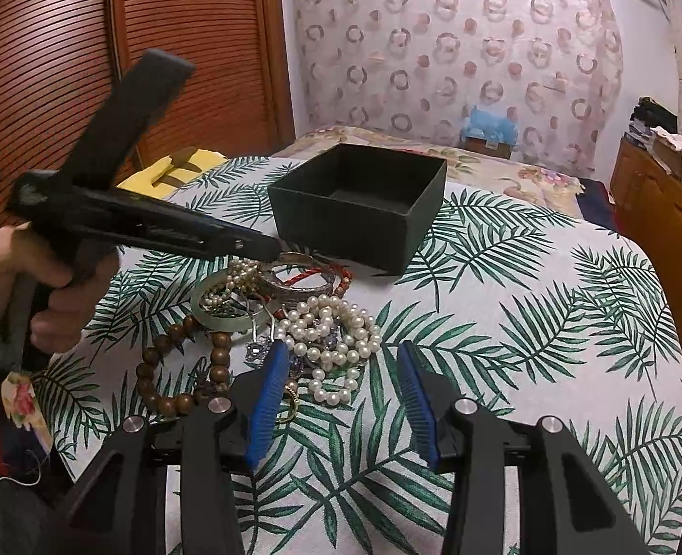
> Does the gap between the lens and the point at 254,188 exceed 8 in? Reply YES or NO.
YES
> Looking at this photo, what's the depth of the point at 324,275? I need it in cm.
24.2 cm
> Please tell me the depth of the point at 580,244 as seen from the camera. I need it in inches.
9.8 in
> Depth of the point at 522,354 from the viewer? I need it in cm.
17.1 cm
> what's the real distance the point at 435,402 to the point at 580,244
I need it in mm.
300 mm
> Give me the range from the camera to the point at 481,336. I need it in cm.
18.6 cm
